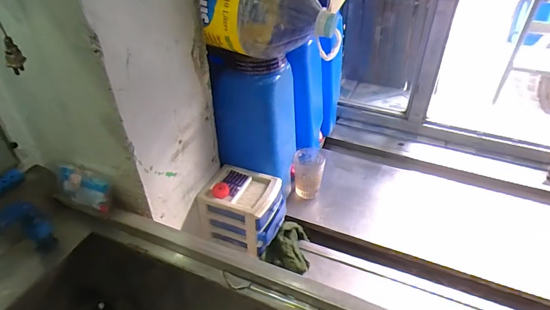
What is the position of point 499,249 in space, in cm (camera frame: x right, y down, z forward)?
(59.4, 25.0, 94.9)

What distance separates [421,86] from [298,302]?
35.51 inches

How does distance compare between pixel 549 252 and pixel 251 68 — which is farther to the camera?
pixel 549 252

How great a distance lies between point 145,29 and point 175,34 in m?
0.075

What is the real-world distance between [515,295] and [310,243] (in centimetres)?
49.7

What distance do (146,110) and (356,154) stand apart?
2.697 ft

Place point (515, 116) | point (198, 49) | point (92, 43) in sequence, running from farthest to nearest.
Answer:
point (515, 116) → point (198, 49) → point (92, 43)

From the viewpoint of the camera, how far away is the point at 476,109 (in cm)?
151.6

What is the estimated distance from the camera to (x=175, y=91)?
2.255ft

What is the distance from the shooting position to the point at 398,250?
941 millimetres

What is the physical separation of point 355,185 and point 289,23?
1.641 feet

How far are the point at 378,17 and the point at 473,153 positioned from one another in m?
0.676

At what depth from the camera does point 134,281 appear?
0.741 meters

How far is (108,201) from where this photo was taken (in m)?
0.678

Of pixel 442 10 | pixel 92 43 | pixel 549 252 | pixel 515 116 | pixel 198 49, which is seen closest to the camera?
pixel 92 43

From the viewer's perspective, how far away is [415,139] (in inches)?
49.68

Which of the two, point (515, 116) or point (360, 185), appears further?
point (515, 116)

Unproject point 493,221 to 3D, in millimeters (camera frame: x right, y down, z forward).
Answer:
(624, 189, 1028)

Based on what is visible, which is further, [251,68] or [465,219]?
[465,219]

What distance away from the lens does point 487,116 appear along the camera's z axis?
148.1 centimetres

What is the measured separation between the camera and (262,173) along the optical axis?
0.891 m

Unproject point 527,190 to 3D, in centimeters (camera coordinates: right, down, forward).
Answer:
(78.0, 11.1, 110.6)

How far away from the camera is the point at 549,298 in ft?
2.709
